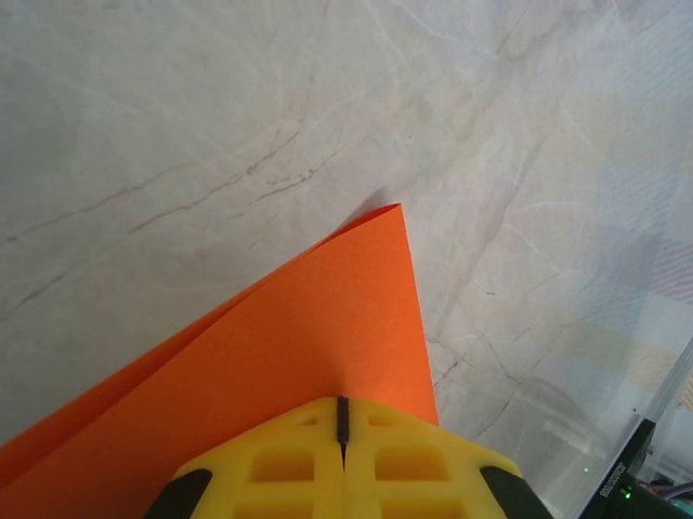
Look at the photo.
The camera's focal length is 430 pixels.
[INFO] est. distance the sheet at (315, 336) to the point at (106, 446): 3.7 cm.
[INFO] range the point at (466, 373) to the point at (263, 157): 9.8 cm.
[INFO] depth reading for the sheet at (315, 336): 8.1 cm.
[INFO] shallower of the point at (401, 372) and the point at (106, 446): The point at (106, 446).
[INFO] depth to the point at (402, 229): 8.9 cm.
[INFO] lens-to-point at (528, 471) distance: 21.2 cm.
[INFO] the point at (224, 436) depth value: 7.3 cm.
